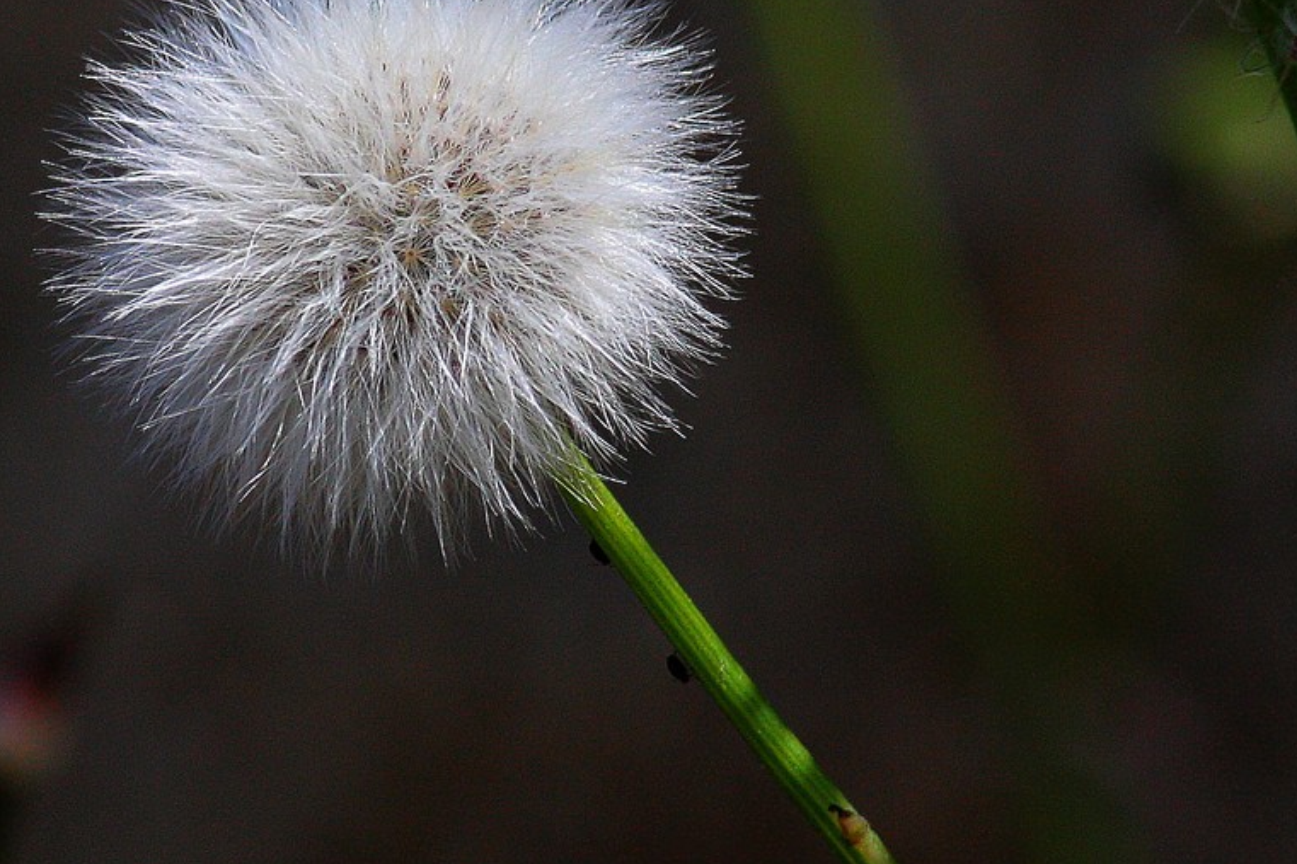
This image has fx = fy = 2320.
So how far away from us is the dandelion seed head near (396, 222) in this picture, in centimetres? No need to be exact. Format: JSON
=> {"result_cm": 10}
